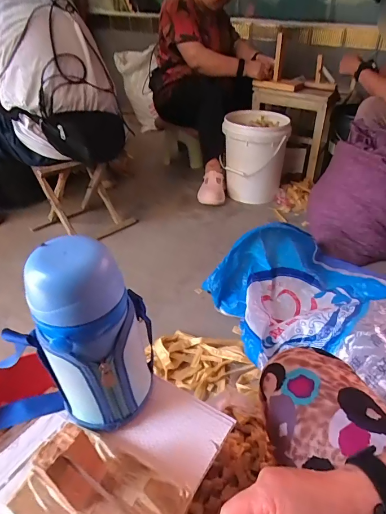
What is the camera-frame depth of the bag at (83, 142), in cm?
113.0
